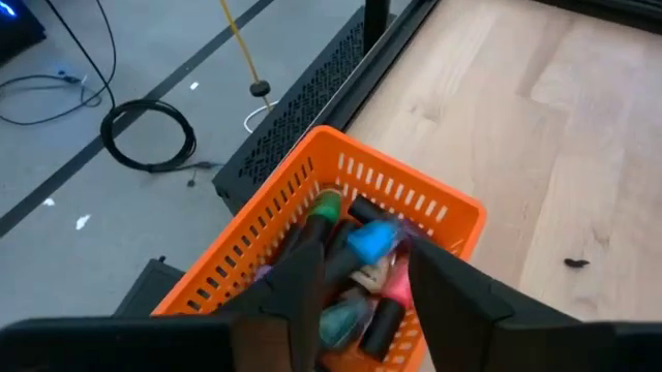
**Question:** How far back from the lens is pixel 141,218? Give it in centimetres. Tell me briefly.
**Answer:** 102.9cm.

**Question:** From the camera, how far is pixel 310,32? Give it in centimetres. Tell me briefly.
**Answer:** About 146.7cm from the camera.

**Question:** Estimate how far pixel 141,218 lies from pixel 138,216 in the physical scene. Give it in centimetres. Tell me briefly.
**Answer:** About 1.4cm, straight-line.

